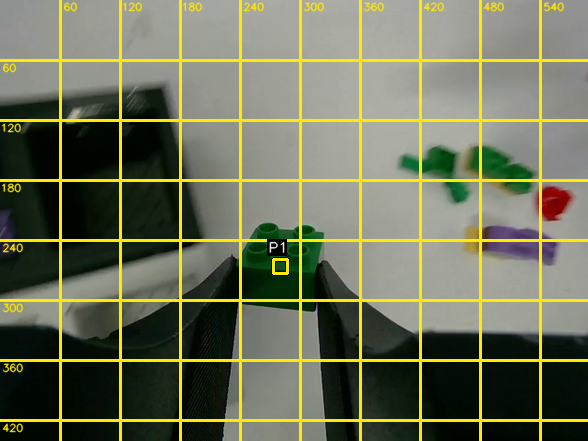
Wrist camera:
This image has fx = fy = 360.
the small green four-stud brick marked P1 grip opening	0.03 metres.
